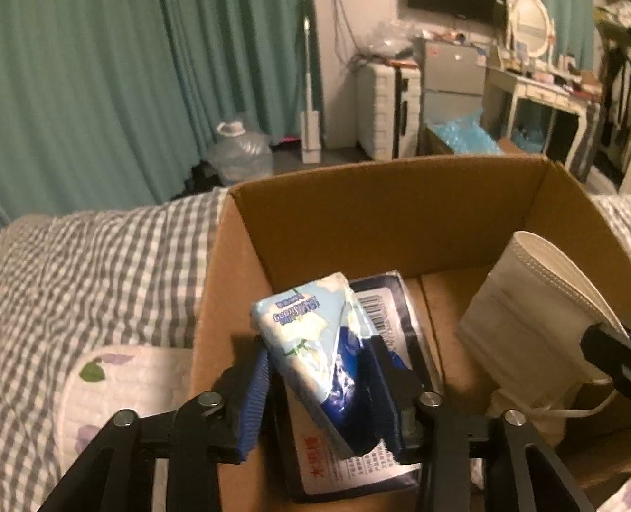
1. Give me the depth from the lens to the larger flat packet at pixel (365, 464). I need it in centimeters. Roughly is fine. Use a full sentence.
The camera sees the larger flat packet at pixel (365, 464) at a depth of 10 cm.
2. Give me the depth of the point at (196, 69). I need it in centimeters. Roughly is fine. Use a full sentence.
The camera sees the point at (196, 69) at a depth of 153 cm.
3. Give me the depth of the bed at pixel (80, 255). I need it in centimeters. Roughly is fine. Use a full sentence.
The camera sees the bed at pixel (80, 255) at a depth of 31 cm.
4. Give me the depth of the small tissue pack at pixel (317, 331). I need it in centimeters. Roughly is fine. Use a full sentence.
The camera sees the small tissue pack at pixel (317, 331) at a depth of 11 cm.
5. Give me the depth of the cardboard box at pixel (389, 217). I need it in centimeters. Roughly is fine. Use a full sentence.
The camera sees the cardboard box at pixel (389, 217) at a depth of 19 cm.
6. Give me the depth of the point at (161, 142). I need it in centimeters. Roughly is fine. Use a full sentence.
The camera sees the point at (161, 142) at a depth of 140 cm.
